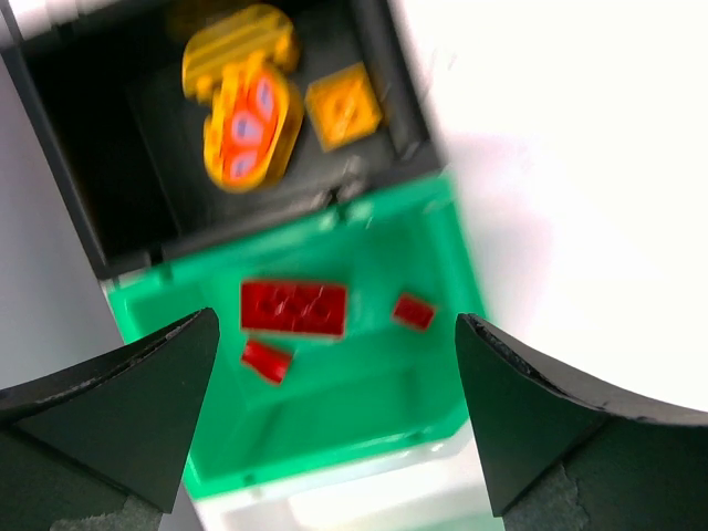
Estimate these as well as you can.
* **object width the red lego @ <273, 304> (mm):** 32
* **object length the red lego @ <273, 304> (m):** 0.063
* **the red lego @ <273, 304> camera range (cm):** 26.2
